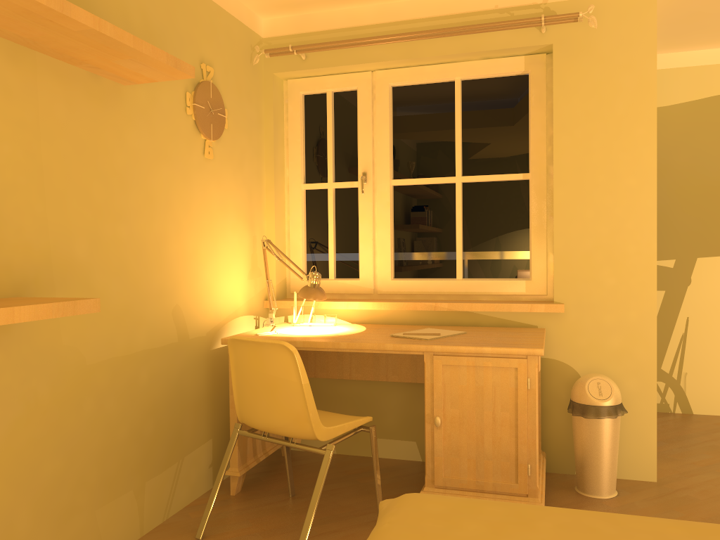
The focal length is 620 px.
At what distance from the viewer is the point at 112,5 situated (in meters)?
2.28

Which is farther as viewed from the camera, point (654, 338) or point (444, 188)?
point (444, 188)

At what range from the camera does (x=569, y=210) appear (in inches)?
119

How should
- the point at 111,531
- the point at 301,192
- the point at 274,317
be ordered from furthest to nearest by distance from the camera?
1. the point at 301,192
2. the point at 274,317
3. the point at 111,531

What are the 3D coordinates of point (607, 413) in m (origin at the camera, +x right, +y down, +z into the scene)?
(1.08, 0.62, 2.72)

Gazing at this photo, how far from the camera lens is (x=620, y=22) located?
2932 mm

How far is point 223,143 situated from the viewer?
305 cm

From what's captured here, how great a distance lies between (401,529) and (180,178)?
180cm

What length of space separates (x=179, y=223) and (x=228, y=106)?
751mm

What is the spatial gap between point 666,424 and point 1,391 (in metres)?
3.69

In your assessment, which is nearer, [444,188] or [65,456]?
[65,456]

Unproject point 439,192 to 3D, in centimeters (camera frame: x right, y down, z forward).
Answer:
(43, -42, 336)

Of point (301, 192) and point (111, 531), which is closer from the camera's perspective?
point (111, 531)

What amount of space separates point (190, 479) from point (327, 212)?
1587 millimetres

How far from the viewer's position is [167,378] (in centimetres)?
260

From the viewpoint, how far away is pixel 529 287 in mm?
3208

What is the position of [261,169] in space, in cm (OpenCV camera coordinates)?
(-55, -55, 344)

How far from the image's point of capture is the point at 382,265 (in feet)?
11.3

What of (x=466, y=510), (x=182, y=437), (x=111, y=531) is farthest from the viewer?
(x=182, y=437)

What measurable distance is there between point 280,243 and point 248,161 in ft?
1.68

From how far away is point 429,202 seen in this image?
338 cm

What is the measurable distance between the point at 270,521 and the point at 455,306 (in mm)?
1338

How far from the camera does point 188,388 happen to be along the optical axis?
2747mm
